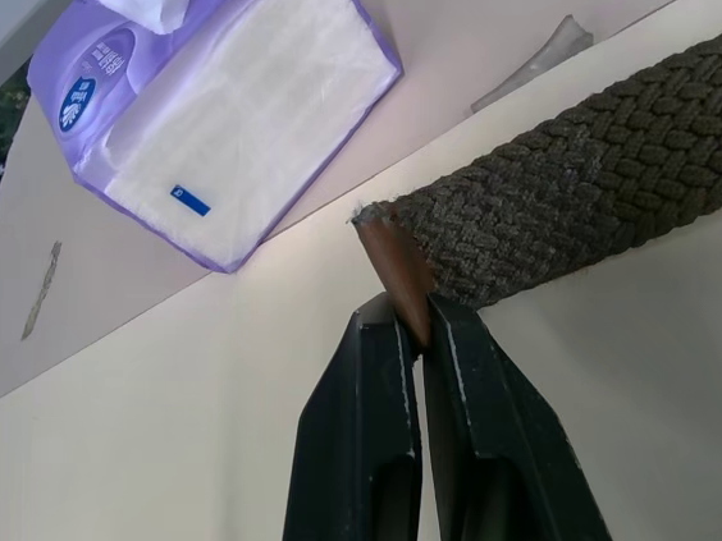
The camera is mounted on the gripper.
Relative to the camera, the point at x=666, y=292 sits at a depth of 10.2 cm.
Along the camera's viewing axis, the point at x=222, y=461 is 15.9 cm out.
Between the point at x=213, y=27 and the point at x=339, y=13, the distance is 3.6 cm.
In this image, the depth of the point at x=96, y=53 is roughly 18.1 cm.
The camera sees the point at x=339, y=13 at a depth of 14.8 cm.
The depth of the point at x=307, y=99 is 15.8 cm.
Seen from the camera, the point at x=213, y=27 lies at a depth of 14.4 cm.
